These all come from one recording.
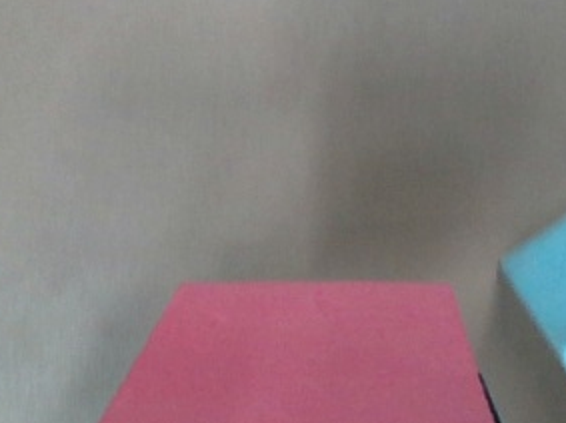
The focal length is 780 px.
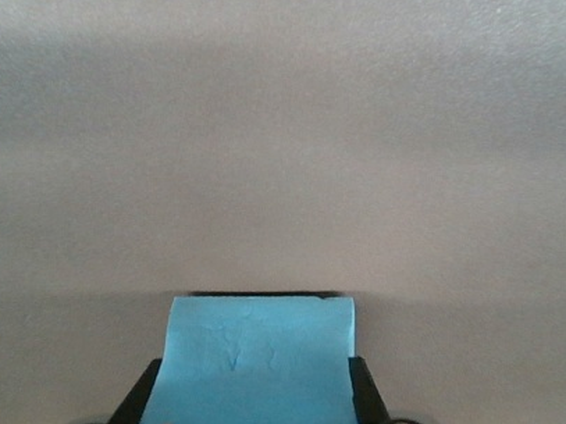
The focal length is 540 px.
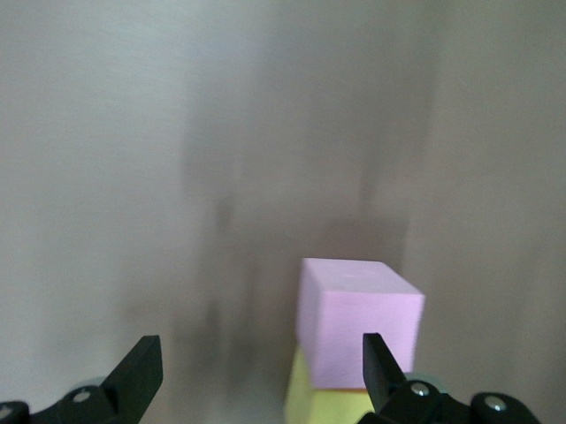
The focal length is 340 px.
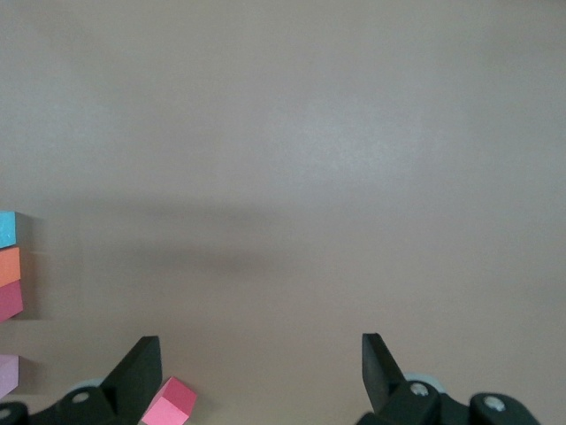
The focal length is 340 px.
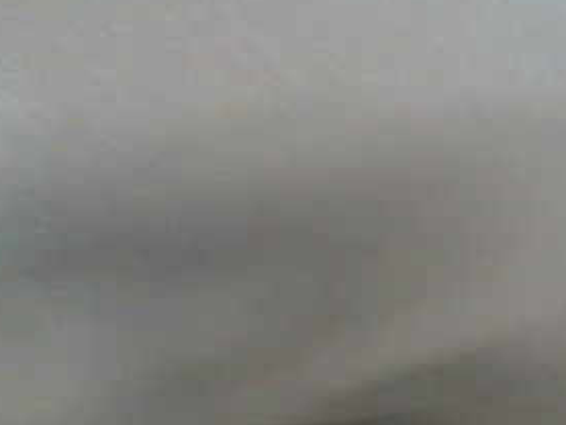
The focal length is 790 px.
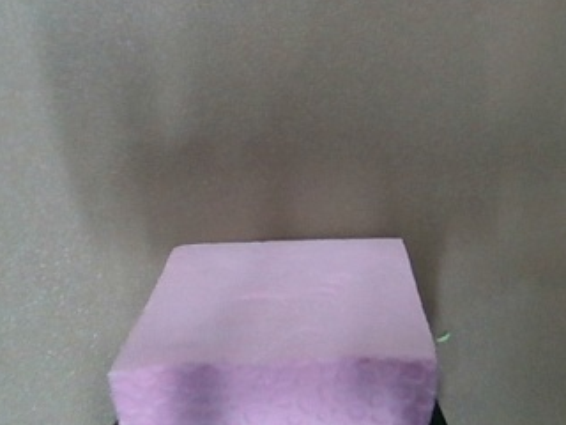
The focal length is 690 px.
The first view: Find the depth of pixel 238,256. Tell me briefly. Looks like 24.7 centimeters.
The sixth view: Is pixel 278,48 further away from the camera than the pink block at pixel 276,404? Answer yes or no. Yes.
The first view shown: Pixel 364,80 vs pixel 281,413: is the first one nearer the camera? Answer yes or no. No.
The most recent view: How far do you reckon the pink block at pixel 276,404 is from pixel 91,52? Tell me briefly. Roughly 9.5 centimeters.
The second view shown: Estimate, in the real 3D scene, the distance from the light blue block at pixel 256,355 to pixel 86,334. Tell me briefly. ~7.0 centimeters
